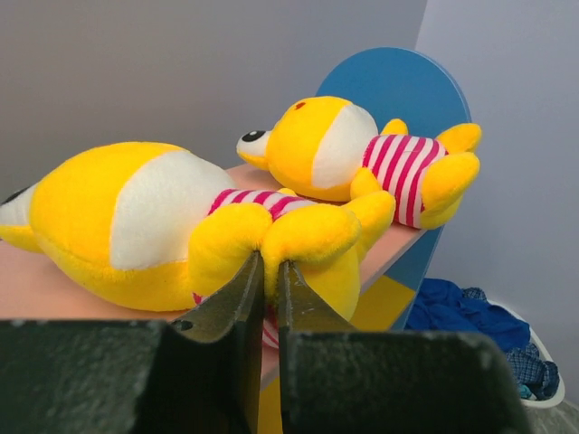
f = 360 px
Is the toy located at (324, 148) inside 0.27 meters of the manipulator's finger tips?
Yes

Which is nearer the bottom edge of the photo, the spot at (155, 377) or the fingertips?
The spot at (155, 377)

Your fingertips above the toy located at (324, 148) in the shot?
No

